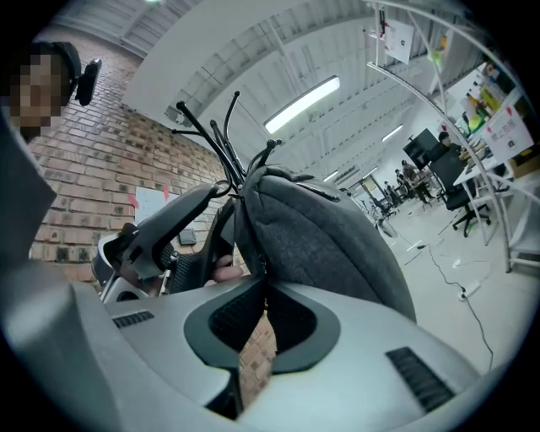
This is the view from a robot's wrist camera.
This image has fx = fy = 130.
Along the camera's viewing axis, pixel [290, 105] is 127.1 centimeters out.
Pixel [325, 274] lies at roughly 9.3 centimeters from the camera.
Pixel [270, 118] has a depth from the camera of 138.5 centimeters.
